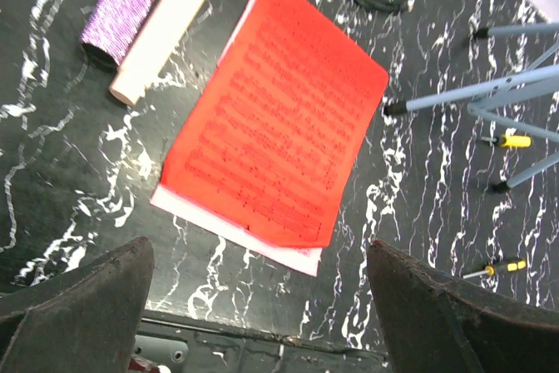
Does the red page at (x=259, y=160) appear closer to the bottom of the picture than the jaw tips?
No.
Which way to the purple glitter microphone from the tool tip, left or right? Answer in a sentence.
The side of the gripper that the purple glitter microphone is on is the left.
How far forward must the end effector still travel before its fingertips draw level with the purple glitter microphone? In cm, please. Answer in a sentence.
Along the tool axis, the purple glitter microphone sits beyond the tool tip by 25 centimeters.
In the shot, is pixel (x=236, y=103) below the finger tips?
No.
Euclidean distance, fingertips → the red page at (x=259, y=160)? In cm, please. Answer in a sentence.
The distance separating the red page from the fingertips is 27 centimeters.
